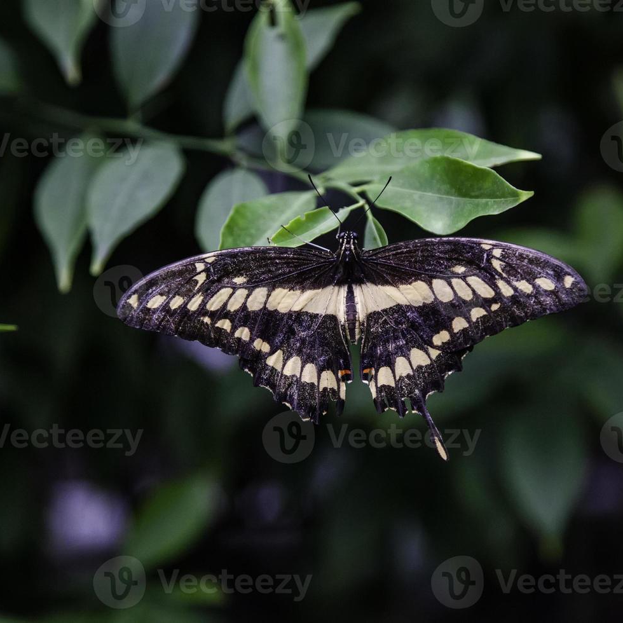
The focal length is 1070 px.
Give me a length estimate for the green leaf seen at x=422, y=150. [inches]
approximately 2.0 inches

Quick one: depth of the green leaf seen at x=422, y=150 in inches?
approximately 9.8 inches

